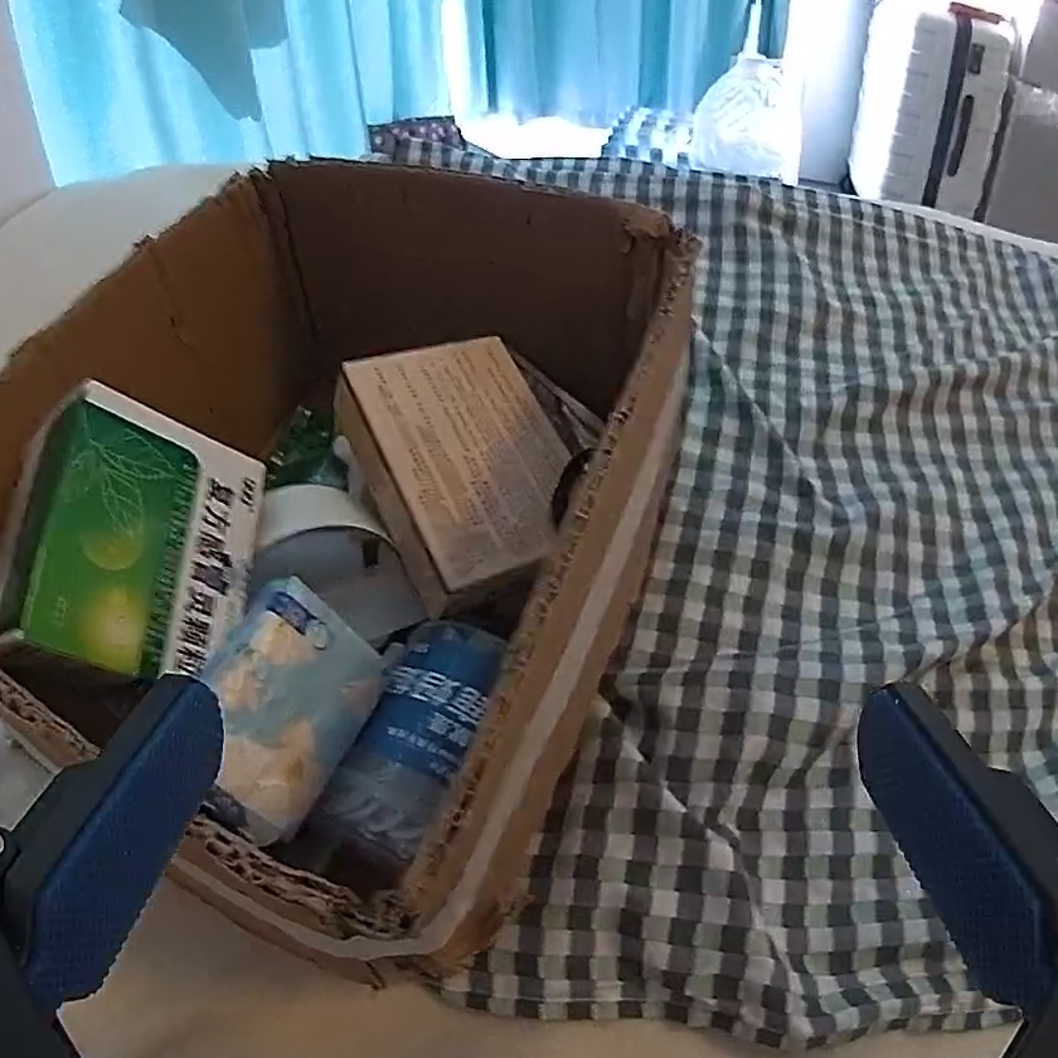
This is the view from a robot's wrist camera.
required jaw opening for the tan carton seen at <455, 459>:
0.08 m.
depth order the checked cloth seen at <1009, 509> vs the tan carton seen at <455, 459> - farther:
The checked cloth.
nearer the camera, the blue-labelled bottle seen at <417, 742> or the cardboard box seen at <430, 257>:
The blue-labelled bottle.
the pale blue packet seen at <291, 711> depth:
0.23 m.
